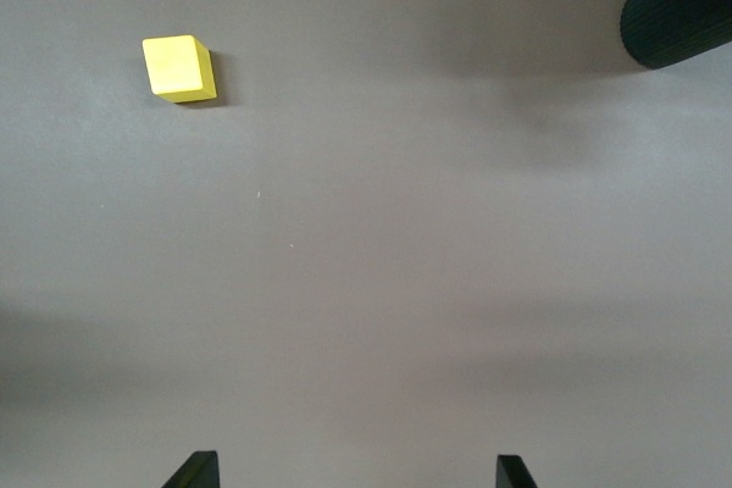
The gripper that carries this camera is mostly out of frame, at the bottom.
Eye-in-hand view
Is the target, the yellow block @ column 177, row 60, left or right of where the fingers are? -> Left
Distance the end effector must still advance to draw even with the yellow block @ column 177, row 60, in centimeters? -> Roughly 31.5 cm
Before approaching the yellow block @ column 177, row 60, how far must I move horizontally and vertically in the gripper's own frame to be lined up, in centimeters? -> 19.2 cm to the left, 24.9 cm up
